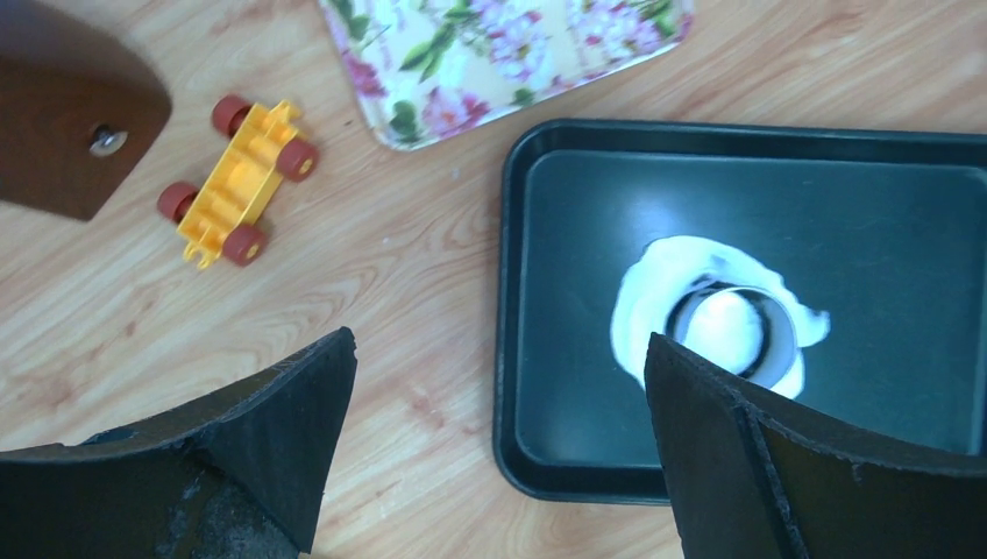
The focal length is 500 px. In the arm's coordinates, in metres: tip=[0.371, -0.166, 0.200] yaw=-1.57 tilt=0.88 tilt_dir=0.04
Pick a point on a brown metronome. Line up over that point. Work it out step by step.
Brown metronome: pixel (84, 96)
Spot straight below the gripper: (510, 307)
Gap right in the picture ≈ -0.237 m
Gap up in the picture ≈ 0.116 m
Picture right, in the arm's axes = (cos(yaw), sin(yaw)) = (cos(-1.57), sin(-1.57)) = (0.001, -1.000)
Picture up, in the arm's axes = (-sin(yaw), cos(yaw)) = (1.000, 0.001)
Move = gap right × picture right + gap up × picture up = -0.237 × (0.001, -1.000) + 0.116 × (1.000, 0.001) = (0.116, 0.237) m
New position = tip + move = (0.371, -0.166) + (0.116, 0.237) = (0.487, 0.071) m
Length of the move = √(0.116² + 0.237²) = 0.264 m
Lined up before the move (within 0.02 m)? 0.264 ≥ 0.02, so no
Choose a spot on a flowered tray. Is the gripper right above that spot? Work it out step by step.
Flowered tray: pixel (454, 61)
Spot straight below the gripper: (510, 307)
Gap right in the picture ≈ -0.039 m
Gap up in the picture ≈ 0.159 m
Picture right, in the arm's axes = (cos(yaw), sin(yaw)) = (cos(-1.57), sin(-1.57)) = (0.001, -1.000)
Picture up, in the arm's axes = (-sin(yaw), cos(yaw)) = (1.000, 0.001)
Move = gap right × picture right + gap up × picture up = -0.039 × (0.001, -1.000) + 0.159 × (1.000, 0.001) = (0.159, 0.039) m
New position = tip + move = (0.371, -0.166) + (0.159, 0.039) = (0.530, -0.127) m
Length of the move = √(0.159² + 0.039²) = 0.164 m
Lined up (within 0.02 m)? 0.164 ≥ 0.02, so no
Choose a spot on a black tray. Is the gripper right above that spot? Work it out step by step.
Black tray: pixel (854, 206)
Spot straight below the gripper: (510, 307)
Gap right in the picture ≈ 0.227 m
Gap up in the picture ≈ 0.070 m
Picture right, in the arm's axes = (cos(yaw), sin(yaw)) = (cos(-1.57), sin(-1.57)) = (0.001, -1.000)
Picture up, in the arm's axes = (-sin(yaw), cos(yaw)) = (1.000, 0.001)
Move = gap right × picture right + gap up × picture up = 0.227 × (0.001, -1.000) + 0.070 × (1.000, 0.001) = (0.070, -0.227) m
New position = tip + move = (0.371, -0.166) + (0.070, -0.227) = (0.441, -0.393) m
Length of the move = √(0.070² + (-0.227)²) = 0.238 m
Lined up (within 0.02 m)? 0.238 ≥ 0.02, so no
